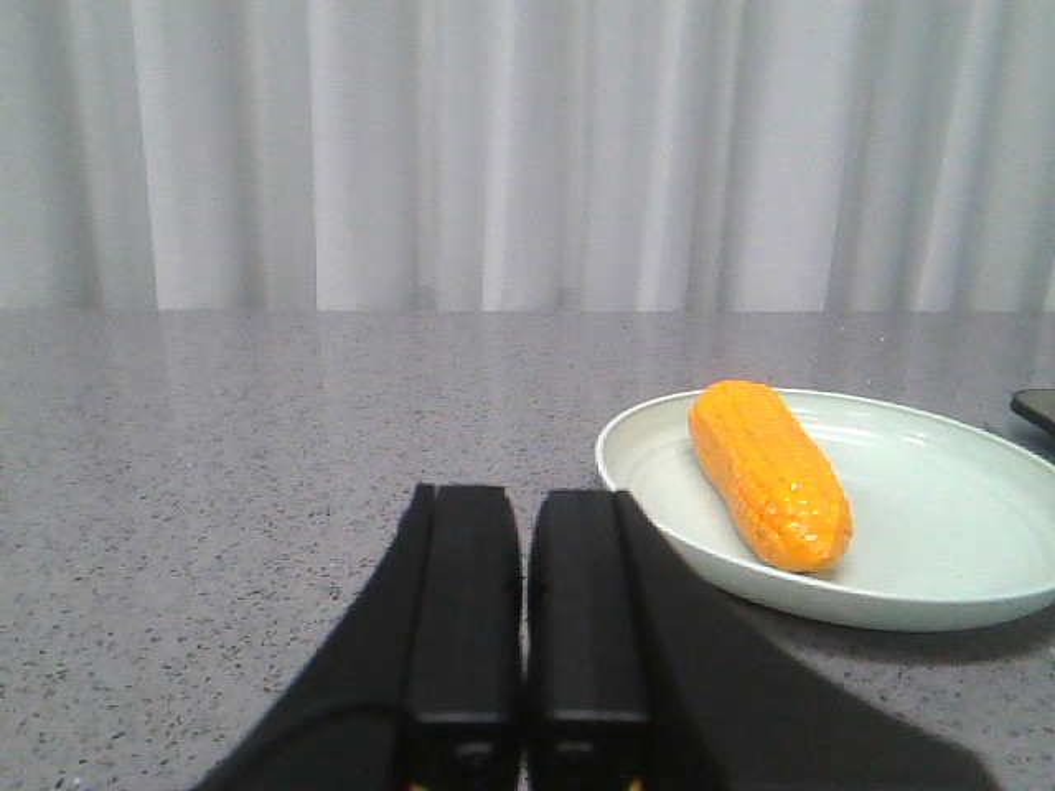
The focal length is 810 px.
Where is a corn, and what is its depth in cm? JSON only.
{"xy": [770, 473], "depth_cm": 31.9}
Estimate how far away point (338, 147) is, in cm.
66.3
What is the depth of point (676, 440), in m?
0.415
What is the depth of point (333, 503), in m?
0.365
